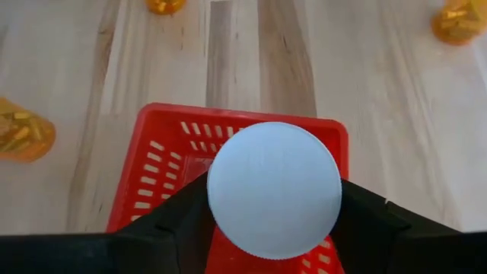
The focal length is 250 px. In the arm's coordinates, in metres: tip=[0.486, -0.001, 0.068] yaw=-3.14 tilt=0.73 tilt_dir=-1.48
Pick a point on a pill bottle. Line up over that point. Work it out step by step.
Pill bottle: pixel (274, 189)
Spot straight below the gripper: (272, 179)
Error right in the picture ≈ 0.000 m
Error up in the picture ≈ -0.009 m
Picture right, in the arm's axes = (cos(yaw), sin(yaw)) = (cos(-3.14), sin(-3.14)) = (-1.000, -0.002)
Picture up, in the arm's axes = (-sin(yaw), cos(yaw)) = (0.002, -1.000)
Move = error right * picture right + error up * picture up = 0.000 * (-1.000, -0.002) + (-0.009) * (0.002, -1.000) = (0.000, 0.009) m
Target = tip + move = (0.486, -0.001) + (0.000, 0.009) = (0.486, 0.008) m
Length of the move = sqrt(0.000^2 + 0.009^2) = 0.009 m
Lined up already (within 0.02 m)? 0.009 < 0.02, so yes
